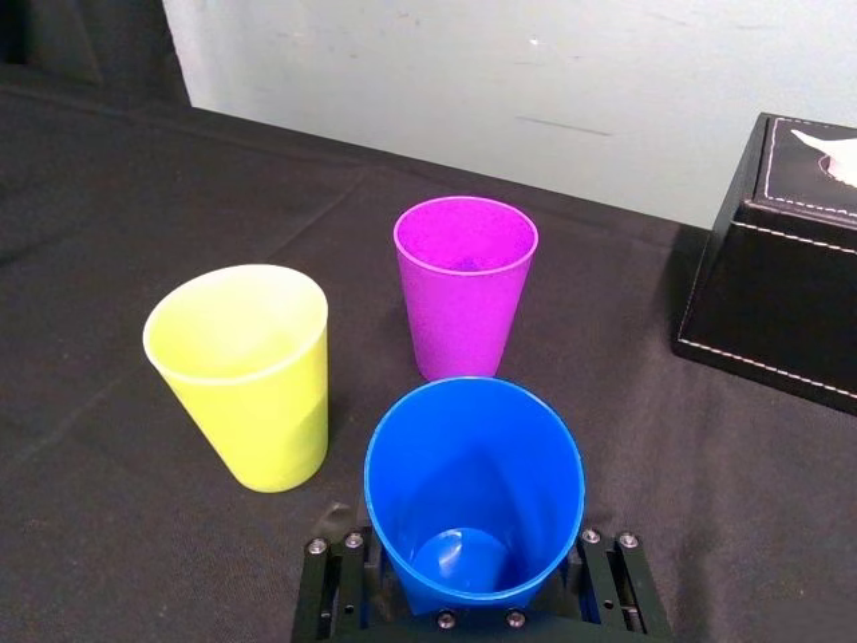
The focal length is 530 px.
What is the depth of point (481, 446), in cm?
17.5
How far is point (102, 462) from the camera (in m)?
0.24
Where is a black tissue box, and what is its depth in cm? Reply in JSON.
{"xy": [771, 307], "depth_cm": 25.1}
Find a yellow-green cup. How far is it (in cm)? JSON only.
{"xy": [236, 338], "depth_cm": 22.0}
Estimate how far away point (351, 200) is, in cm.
41.7
